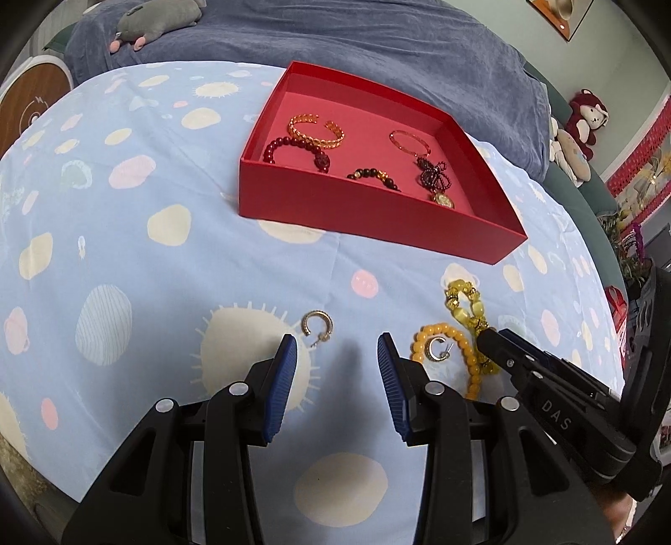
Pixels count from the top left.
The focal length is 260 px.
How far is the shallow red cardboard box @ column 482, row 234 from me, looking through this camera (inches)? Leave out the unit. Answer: 7.3
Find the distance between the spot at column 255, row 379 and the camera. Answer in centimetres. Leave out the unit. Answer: 8.6
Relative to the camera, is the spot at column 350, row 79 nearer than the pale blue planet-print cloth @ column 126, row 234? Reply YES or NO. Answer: NO
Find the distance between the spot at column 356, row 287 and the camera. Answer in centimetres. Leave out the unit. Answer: 16.7
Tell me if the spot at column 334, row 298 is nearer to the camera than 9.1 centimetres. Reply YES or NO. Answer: NO
